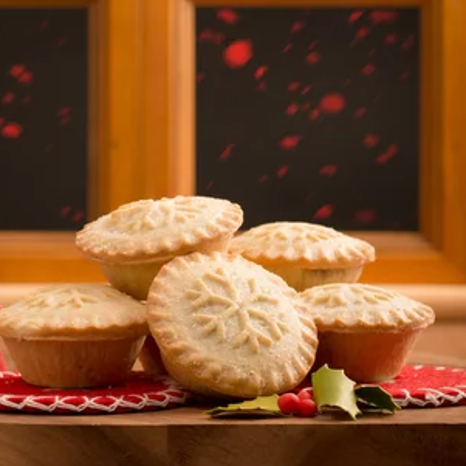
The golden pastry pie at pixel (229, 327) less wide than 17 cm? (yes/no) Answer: yes
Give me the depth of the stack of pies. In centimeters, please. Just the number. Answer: 87.2
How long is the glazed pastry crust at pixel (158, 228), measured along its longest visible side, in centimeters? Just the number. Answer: 7.1
